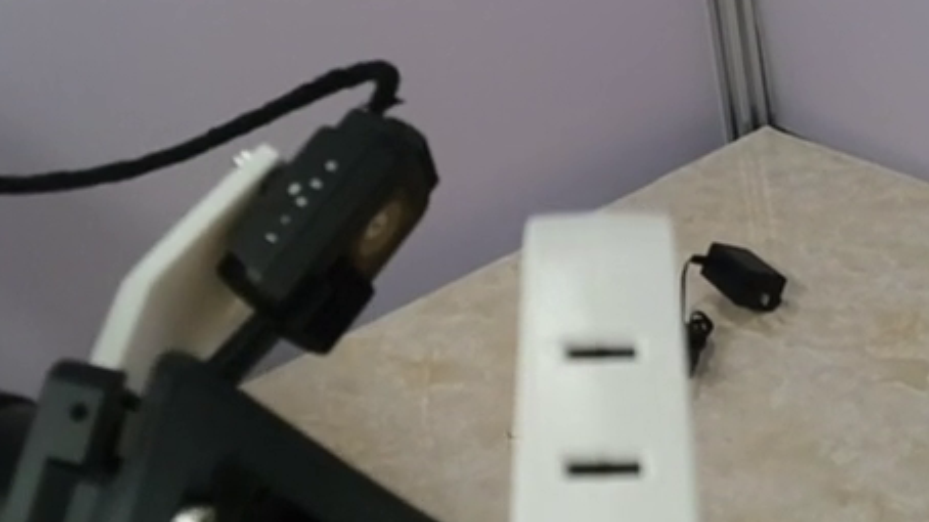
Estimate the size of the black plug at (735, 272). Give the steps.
True span ≈ 6.1 cm
Edge pixels: (708, 251), (778, 304)
Apparent span = √((778 - 708)² + (304 - 251)²) = 88 px
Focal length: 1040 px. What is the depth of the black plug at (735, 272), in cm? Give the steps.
Depth = focal length · true span / apparent span = 1040 · 6.1 / 88 = 72.1 cm
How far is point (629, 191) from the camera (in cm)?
94.7
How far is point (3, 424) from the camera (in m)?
0.196
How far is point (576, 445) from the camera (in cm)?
9.2
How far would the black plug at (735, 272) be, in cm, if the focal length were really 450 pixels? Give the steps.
Depth = focal length · true span / apparent span = 450 · 6.1 / 88 = 31.2 cm
